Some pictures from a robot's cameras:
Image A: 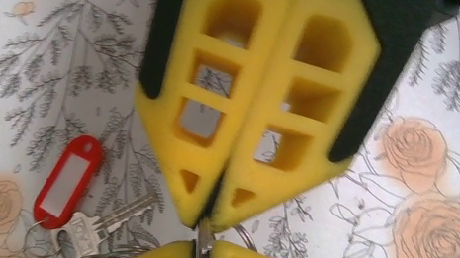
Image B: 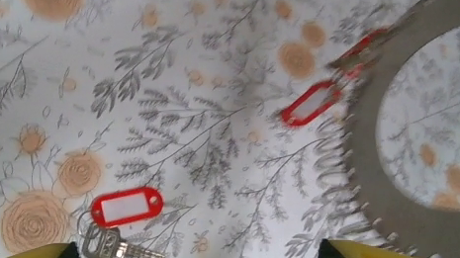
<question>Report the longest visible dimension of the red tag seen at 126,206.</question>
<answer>approximately 4.9 centimeters</answer>
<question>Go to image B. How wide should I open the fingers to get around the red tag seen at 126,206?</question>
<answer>approximately 2.2 centimeters</answer>
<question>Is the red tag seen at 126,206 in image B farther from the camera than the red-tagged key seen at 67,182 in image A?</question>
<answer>yes</answer>
